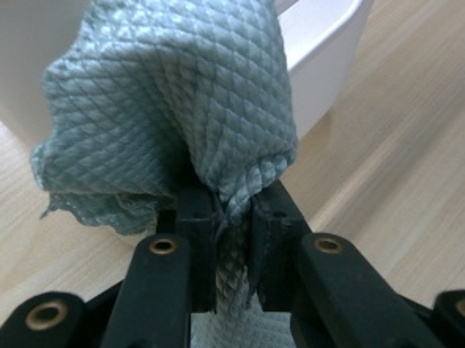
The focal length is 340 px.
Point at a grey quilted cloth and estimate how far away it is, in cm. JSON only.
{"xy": [167, 82], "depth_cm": 7.9}
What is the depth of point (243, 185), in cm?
8.9
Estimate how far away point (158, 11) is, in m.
0.075
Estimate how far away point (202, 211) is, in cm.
8.1
